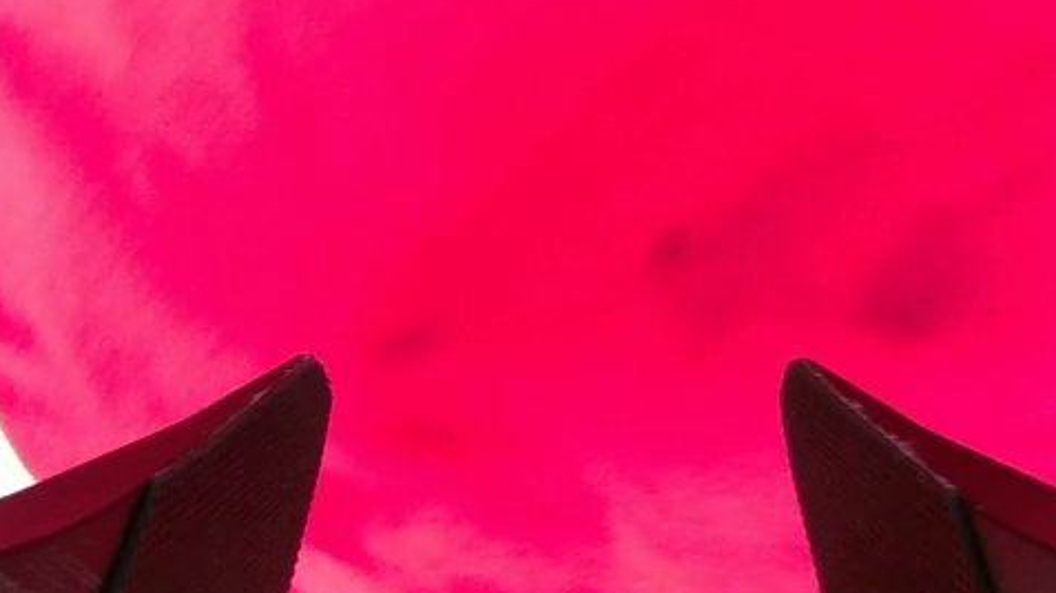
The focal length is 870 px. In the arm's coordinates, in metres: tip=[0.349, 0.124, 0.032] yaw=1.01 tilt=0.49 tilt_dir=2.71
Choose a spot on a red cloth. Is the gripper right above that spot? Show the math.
Red cloth: at (554, 85)
Going straight down, the gripper lands at: (556, 335)
Offset right in the picture ≈ 0.000 m
Offset up in the picture ≈ 0.047 m
Picture right, in the arm's axes = (cos(yaw), sin(yaw)) = (cos(1.01), sin(1.01)) = (0.532, 0.847)
Picture up, in the arm's axes = (-sin(yaw), cos(yaw)) = (-0.847, 0.532)
Move = offset right · picture right + offset up · picture up = 0.000 · (0.532, 0.847) + 0.047 · (-0.847, 0.532) = (-0.040, 0.025) m
Target = tip + move = (0.349, 0.124) + (-0.040, 0.025) = (0.309, 0.149) m
Distance to move = √((-0.040)² + 0.025²) = 0.047 m
Lined up (within 0.02 m)? 0.047 ≥ 0.02, so no
